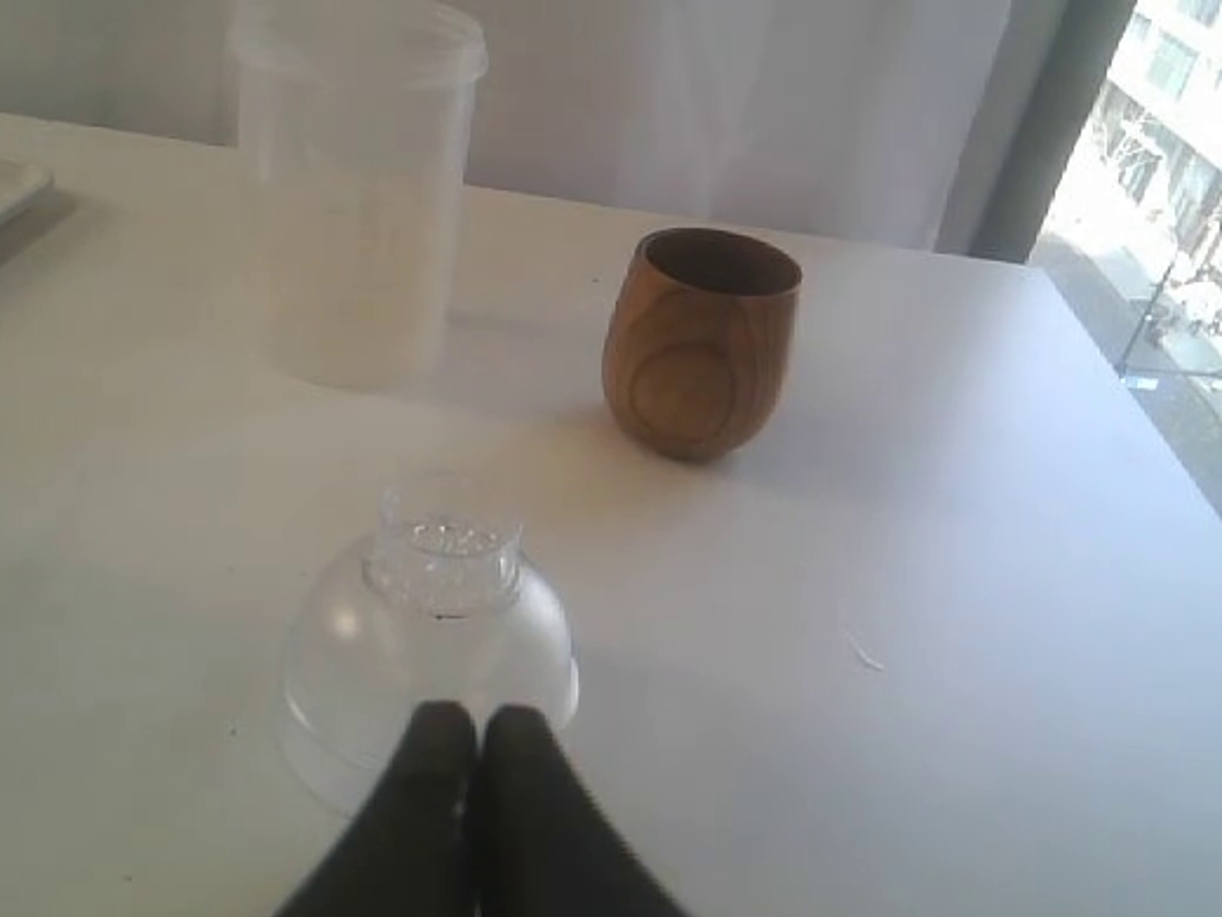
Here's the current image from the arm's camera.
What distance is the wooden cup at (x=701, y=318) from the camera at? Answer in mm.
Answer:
around 439 mm
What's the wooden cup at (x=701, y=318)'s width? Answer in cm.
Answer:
around 7.1 cm
